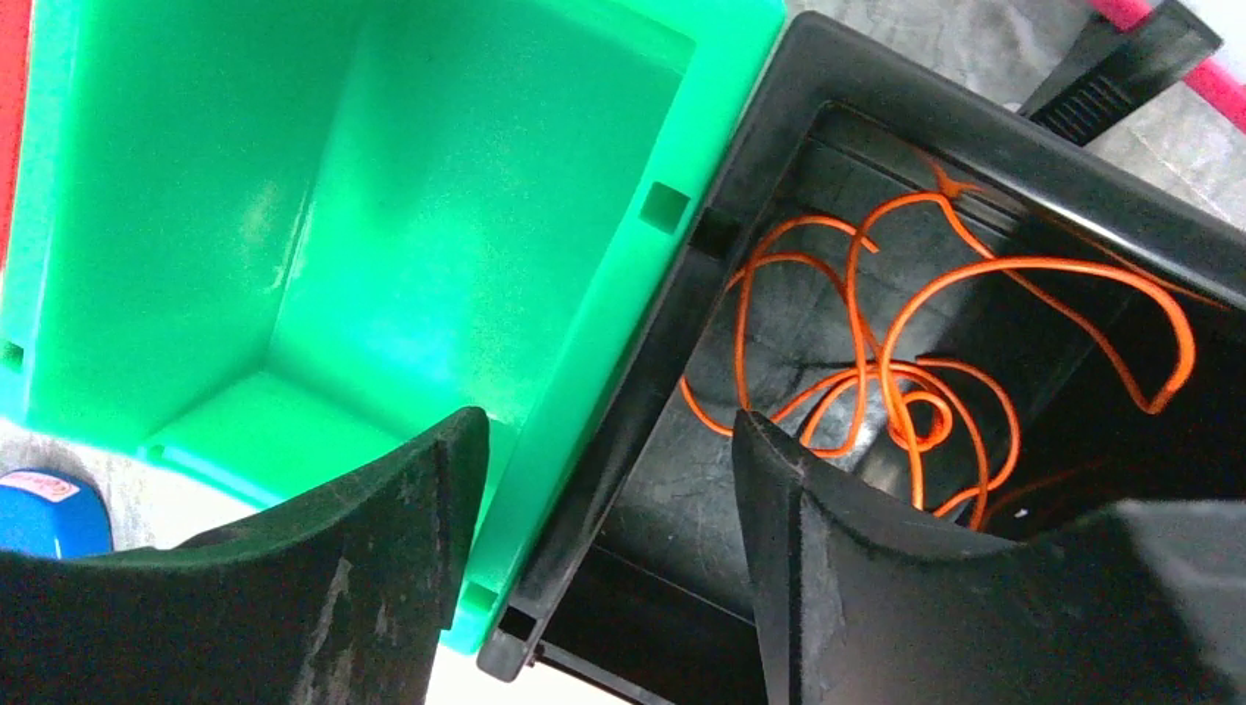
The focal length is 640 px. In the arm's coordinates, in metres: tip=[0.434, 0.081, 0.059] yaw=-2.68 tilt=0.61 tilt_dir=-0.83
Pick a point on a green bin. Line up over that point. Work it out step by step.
Green bin: pixel (360, 194)
Where the gripper would land: (609, 429)
Gap right in the image: about -0.089 m
Gap up in the image: about 0.051 m
Image right, in the arm's axes = (cos(yaw), sin(yaw)) = (cos(-2.68), sin(-2.68)) = (-0.895, -0.445)
Image up, in the arm's axes = (-sin(yaw), cos(yaw)) = (0.445, -0.895)
Move = gap right * image right + gap up * image up = -0.089 * (-0.895, -0.445) + 0.051 * (0.445, -0.895) = (0.102, -0.006) m
Target = tip + move = (0.434, 0.081) + (0.102, -0.006) = (0.536, 0.075) m
Length of the move = sqrt(0.102^2 + (-0.006)^2) = 0.102 m
Lined up already (within 0.02 m)? 0.102 >= 0.02, so no
